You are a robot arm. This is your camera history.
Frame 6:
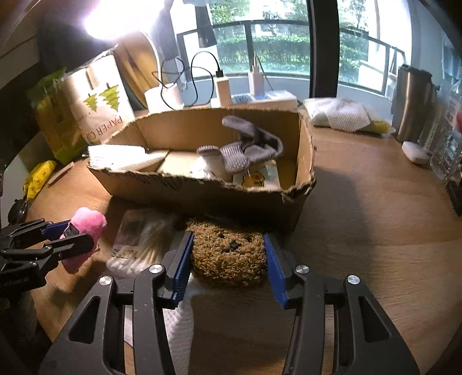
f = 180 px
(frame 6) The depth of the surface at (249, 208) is 0.133 m.
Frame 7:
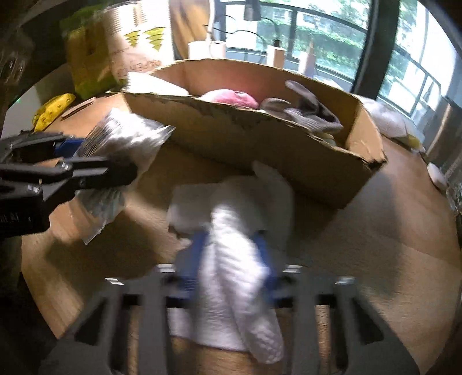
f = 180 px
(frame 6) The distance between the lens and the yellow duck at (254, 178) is 0.166 m.
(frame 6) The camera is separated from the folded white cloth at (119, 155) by 0.215 m.
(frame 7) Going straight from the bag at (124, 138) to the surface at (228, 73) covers 0.190 m.
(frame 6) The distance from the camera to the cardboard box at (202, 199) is 0.141 m.
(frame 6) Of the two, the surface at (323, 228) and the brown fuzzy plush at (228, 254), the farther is the surface at (323, 228).
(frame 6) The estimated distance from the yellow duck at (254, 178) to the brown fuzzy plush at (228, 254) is 0.086 m.
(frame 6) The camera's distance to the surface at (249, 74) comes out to 0.359 m.
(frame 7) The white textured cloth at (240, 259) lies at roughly 0.092 m from the camera.
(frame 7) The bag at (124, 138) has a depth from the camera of 0.089 m.
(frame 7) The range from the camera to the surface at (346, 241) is 0.124 m.
